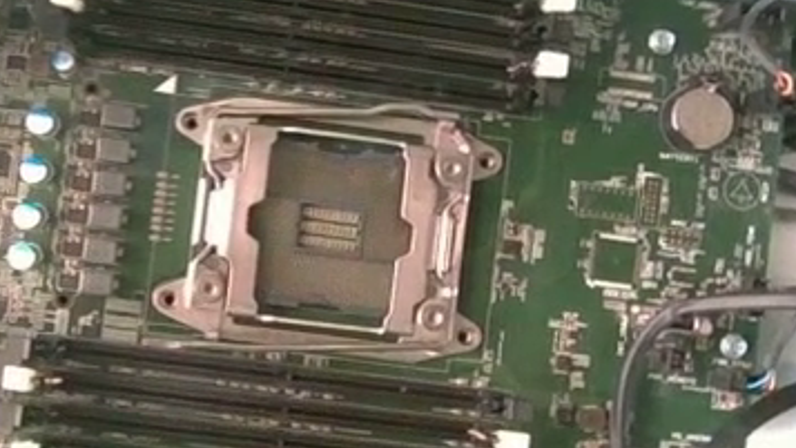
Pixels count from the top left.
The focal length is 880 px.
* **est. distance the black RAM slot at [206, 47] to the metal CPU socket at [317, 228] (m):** 0.067
